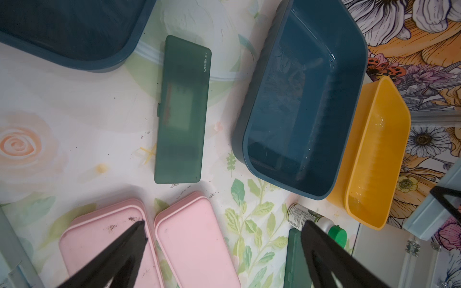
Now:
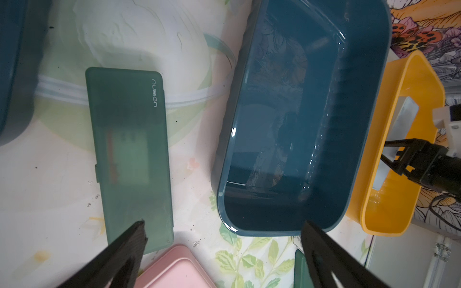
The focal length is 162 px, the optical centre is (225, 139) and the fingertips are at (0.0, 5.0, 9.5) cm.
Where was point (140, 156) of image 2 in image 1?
[186, 107]
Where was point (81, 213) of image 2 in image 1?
[135, 142]
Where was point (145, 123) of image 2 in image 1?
[195, 82]
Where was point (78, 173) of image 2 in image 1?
[139, 111]
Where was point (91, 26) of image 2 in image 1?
[169, 12]
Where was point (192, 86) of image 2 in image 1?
[226, 67]
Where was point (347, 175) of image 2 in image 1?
[335, 158]
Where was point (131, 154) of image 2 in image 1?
[180, 104]
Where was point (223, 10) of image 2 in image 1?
[252, 21]
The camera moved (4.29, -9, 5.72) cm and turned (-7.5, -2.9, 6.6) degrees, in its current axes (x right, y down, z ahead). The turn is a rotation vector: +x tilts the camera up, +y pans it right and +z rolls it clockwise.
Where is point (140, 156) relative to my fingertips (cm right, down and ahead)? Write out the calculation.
Match in image 1: (186, 107)
Lens distortion: small
Without the rotation = (186, 107) rotated by (7.5, 2.9, -6.6) degrees = (189, 89)
Disparity in y = 89 - 156 = -67 px
Pixels from centre = 89 - 139 = -50 px
Depth = (focal length × move down - pixels from centre × move ahead) / disparity = (162 × (-9) - (-50) × 5.72) / (-67) = (-1458 - (-286)) / (-67) = -1172 / (-67) = 17.5 cm
Right of the camera = (x - centre x) × depth / focal length = (140 - 225) × 17.5 / 162 = -9.2 cm
Down from the camera = (y - centre y) × depth / focal length = (156 - 139) × 17.5 / 162 = 1.8 cm
Offset = (right, down, depth) - fingertips = (-9.2, 1.8, 17.5) - (0.0, 5.0, 9.5) = (-9.2, -3.2, 8.0) cm
Between the fingers? no
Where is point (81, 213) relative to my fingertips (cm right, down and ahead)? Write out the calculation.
Match in image 1: (135, 142)
Lens distortion: small
Without the rotation = (135, 142) rotated by (7.5, 2.9, -6.6) degrees = (145, 131)
Disparity in y = 131 - 213 = -82 px
Pixels from centre = 131 - 139 = -8 px
Depth = (focal length × move down - pixels from centre × move ahead) / disparity = (162 × (-9) - (-8) × 5.72) / (-82) = (-1458 - (-45.76)) / (-82) = -1412.24 / (-82) = 17.2 cm
Right of the camera ≈ -15.4 cm
Down from the camera ≈ 7.4 cm
Offset = (right, down, depth) - fingertips = (-15.4, 7.4, 17.2) - (0.0, 5.0, 9.5) = (-15.4, 2.4, 7.7) cm
Between the fingers? no
